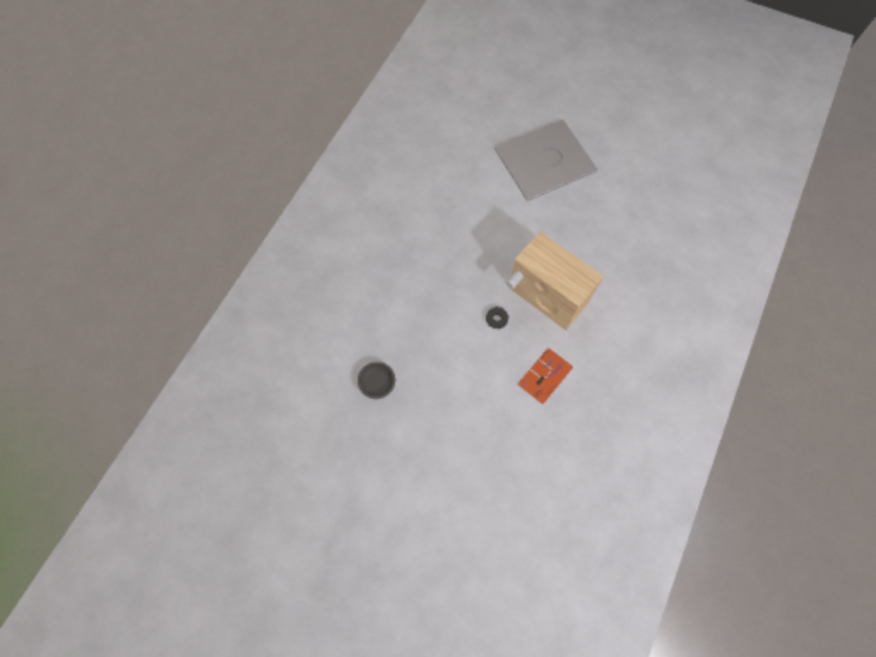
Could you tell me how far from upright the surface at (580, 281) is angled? ~90 deg
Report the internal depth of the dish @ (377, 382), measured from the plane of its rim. ~1.6 centimetres
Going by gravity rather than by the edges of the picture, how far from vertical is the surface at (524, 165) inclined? ~90 deg
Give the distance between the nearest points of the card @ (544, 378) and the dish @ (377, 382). ~20.3 centimetres
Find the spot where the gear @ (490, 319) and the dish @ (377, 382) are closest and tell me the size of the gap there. ~18.2 centimetres
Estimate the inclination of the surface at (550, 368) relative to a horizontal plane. ~0 deg
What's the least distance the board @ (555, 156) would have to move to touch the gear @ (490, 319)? ~22.6 centimetres
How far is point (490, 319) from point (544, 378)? ~13.7 centimetres
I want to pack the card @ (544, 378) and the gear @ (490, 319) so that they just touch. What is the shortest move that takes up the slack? ~7.9 centimetres
